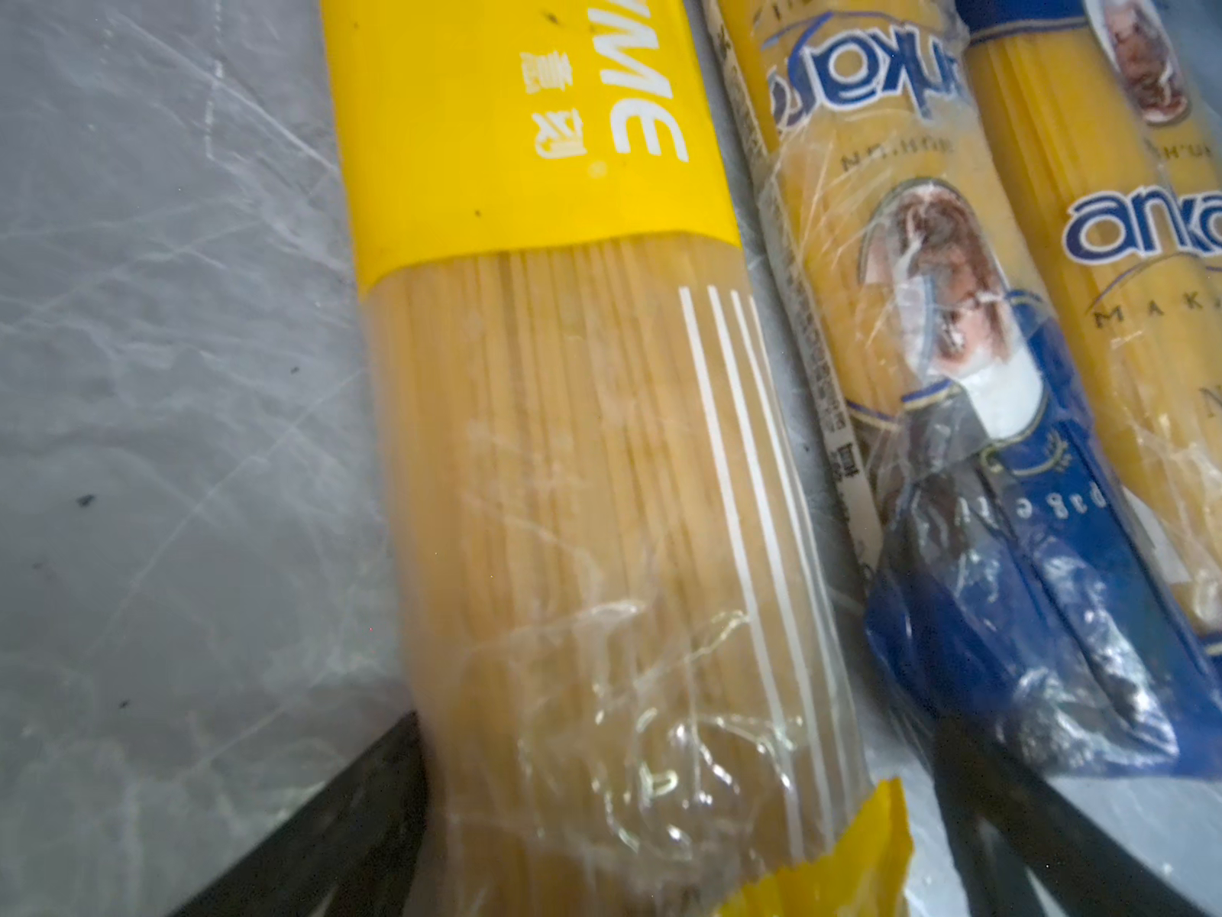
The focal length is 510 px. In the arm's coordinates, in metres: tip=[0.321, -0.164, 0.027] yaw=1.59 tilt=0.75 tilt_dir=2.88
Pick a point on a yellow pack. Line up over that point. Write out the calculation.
Yellow pack: pixel (590, 476)
Going straight down, the gripper lands at: (682, 747)
Offset right in the image ≈ -0.019 m
Offset up in the image ≈ 0.043 m
Image right, in the arm's axes = (cos(yaw), sin(yaw)) = (cos(1.59), sin(1.59)) = (-0.019, 1.000)
Image up, in the arm's axes = (-sin(yaw), cos(yaw)) = (-1.000, -0.019)
Move = offset right * image right + offset up * image up = -0.019 * (-0.019, 1.000) + 0.043 * (-1.000, -0.019) = (-0.043, -0.020) m
Target = tip + move = (0.321, -0.164) + (-0.043, -0.020) = (0.278, -0.184) m
Distance to move = sqrt((-0.043)^2 + (-0.020)^2) = 0.047 m
Already lined up (within 0.02 m)? 0.047 >= 0.02, so no
